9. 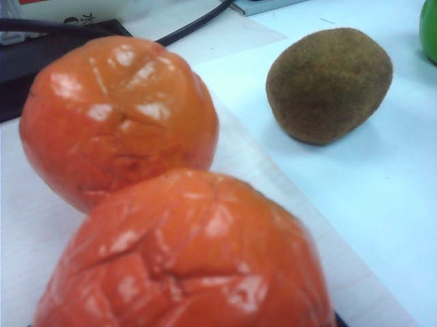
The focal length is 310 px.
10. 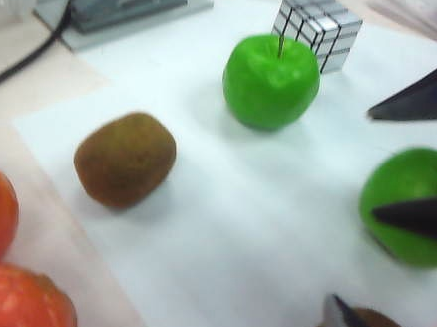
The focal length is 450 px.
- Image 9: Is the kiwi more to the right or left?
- Right.
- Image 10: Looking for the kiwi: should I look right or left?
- Left.
